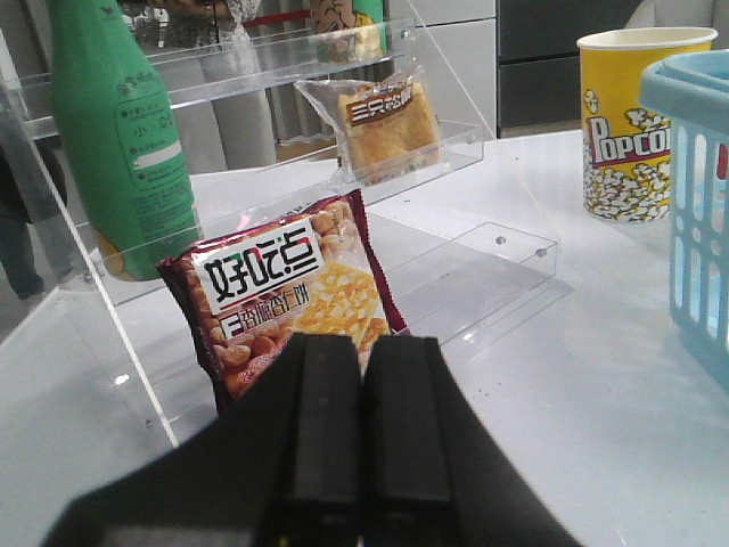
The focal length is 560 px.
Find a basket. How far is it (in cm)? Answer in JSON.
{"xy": [687, 84], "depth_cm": 29.8}
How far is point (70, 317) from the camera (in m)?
0.530
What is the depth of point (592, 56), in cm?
52.5
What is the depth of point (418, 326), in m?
0.450
